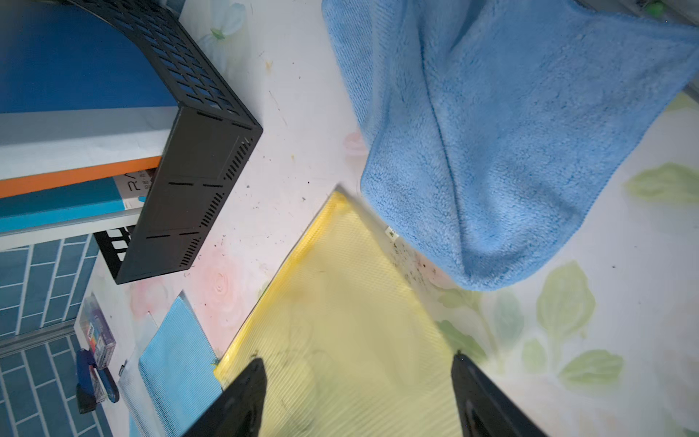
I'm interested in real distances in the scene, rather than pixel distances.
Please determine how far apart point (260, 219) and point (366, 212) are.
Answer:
150 millimeters
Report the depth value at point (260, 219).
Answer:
313 millimeters
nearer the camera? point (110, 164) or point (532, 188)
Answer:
point (532, 188)
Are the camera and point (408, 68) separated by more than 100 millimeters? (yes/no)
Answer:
yes
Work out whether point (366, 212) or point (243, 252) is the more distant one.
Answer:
point (243, 252)
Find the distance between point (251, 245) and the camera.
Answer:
326 millimeters
